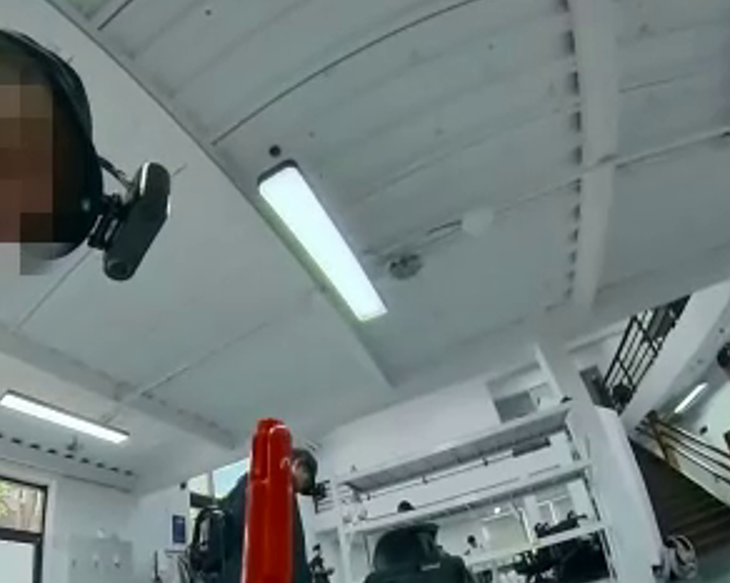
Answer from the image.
the spot at pixel [226, 381]-the spot at pixel [411, 429] closer to camera = the spot at pixel [226, 381]
range to the spot at pixel [501, 466] = 25.4 ft
the spot at pixel [206, 83] z-depth = 5.2 ft
estimated depth of the spot at pixel [356, 446] = 26.1 ft
distance from the spot at pixel [361, 281] to the spot at pixel [206, 83] = 4.0 ft
closer to viewer the spot at pixel [273, 341] vs the spot at pixel [361, 281] = the spot at pixel [361, 281]
dist the spot at pixel [273, 341] to the spot at pixel [501, 466] = 22.9 ft
